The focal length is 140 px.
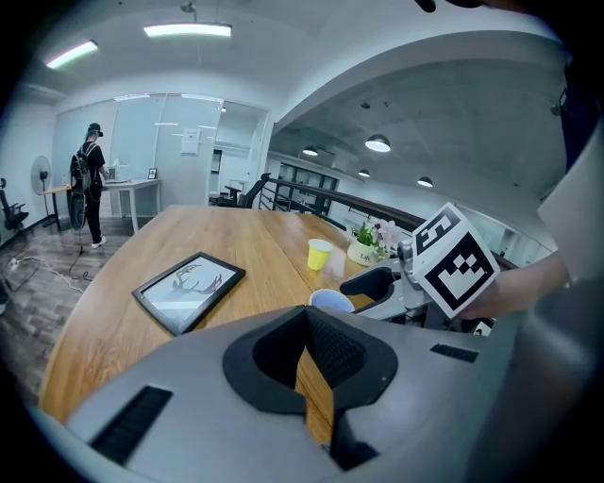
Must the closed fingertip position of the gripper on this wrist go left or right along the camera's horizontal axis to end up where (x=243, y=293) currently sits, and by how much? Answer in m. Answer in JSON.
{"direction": "left", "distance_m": 0.136}

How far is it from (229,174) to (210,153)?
8.054 ft

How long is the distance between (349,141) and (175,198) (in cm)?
563.7

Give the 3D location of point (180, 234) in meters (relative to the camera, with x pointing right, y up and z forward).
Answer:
(-0.435, 0.019, 0.418)

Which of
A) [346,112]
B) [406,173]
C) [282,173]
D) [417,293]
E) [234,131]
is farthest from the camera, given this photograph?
[282,173]

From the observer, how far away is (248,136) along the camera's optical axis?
3933 millimetres

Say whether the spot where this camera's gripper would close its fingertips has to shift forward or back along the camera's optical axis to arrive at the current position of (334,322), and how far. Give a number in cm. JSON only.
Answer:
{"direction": "back", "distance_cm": 2.9}

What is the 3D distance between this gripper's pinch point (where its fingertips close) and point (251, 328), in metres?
0.055

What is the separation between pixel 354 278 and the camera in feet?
0.739

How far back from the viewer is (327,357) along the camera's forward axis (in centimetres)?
7.4

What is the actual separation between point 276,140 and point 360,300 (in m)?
6.196

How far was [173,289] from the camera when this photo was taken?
8.62 inches

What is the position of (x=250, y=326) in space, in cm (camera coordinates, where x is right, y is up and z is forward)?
(-3.0, -4.9, 7.1)

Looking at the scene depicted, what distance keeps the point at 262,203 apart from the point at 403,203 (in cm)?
511.1

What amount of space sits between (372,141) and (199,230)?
3.199 metres

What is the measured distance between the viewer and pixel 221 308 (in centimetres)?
23.2

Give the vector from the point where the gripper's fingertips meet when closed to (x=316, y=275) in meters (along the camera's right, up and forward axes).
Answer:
(0.031, -0.051, 0.294)

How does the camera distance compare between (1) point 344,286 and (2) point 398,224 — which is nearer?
(1) point 344,286

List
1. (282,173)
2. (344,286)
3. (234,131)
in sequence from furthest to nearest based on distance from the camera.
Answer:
(282,173) → (234,131) → (344,286)

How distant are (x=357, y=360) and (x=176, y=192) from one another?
3419mm

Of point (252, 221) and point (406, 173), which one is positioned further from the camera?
point (406, 173)

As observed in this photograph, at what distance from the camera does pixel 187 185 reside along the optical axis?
2.237 metres

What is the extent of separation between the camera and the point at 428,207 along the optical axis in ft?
13.469

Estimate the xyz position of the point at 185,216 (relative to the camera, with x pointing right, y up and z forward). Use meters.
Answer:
(-0.560, 0.111, 0.564)

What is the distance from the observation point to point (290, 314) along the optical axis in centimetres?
9.5

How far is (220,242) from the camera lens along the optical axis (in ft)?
1.448
